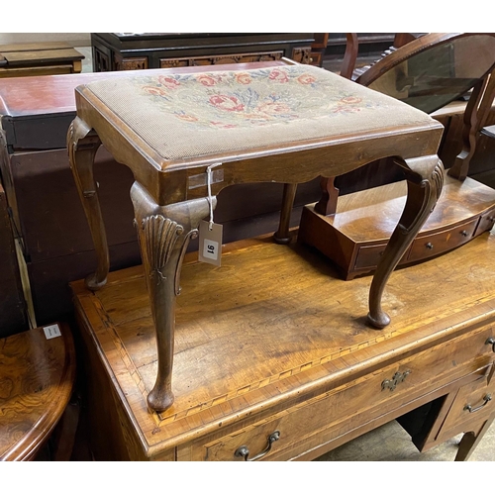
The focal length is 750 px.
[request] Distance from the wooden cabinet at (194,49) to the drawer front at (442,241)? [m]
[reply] 1.227
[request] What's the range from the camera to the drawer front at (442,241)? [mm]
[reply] 1623
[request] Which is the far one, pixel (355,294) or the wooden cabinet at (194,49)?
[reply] wooden cabinet at (194,49)
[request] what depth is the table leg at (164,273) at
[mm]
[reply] 1055
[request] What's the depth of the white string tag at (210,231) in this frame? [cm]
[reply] 108.6
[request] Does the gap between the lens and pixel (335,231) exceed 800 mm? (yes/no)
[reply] Yes.
